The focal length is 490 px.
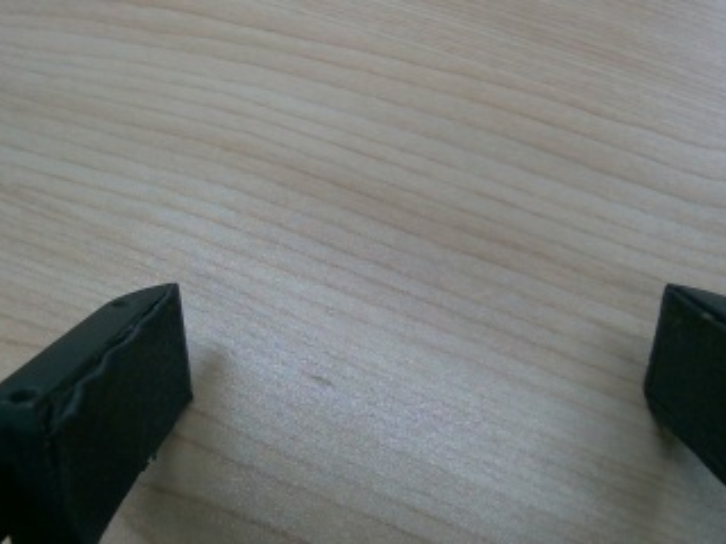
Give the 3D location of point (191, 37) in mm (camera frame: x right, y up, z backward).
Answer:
(-50, 69, -145)

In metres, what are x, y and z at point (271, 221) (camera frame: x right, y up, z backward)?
(-0.021, 0.012, -0.116)

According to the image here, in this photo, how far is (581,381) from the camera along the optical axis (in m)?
0.097

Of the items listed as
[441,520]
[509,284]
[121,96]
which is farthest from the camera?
[121,96]

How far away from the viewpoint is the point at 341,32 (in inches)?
5.71

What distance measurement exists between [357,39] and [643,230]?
0.094m

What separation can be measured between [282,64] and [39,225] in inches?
2.95

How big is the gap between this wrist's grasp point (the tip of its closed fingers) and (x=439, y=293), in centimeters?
0.8

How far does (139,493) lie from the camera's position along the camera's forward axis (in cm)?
9.0

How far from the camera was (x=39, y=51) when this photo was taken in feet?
0.471

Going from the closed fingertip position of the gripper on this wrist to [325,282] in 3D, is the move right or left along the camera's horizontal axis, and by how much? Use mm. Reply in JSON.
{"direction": "left", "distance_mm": 19}

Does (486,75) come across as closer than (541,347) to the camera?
No

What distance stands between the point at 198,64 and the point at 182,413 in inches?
3.84

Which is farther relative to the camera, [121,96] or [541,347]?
[121,96]

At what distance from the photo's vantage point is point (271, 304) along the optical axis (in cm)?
10.6

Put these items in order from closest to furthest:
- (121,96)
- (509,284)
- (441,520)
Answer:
(441,520) → (509,284) → (121,96)

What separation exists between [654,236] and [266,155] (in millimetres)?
95

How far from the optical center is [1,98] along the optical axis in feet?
0.444

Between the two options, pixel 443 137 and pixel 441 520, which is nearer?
pixel 441 520

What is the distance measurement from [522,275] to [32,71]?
144mm

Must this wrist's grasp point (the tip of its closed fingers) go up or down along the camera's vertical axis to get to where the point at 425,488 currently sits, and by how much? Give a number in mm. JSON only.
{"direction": "down", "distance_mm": 33}

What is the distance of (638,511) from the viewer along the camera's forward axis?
8.6 centimetres

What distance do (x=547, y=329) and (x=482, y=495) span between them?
3.6cm

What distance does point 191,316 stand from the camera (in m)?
0.105

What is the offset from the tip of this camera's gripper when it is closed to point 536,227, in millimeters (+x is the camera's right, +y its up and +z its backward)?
(29, 17, -1)

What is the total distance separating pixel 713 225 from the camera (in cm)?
11.3

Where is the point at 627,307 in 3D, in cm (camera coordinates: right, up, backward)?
(5.7, -0.8, -10.4)
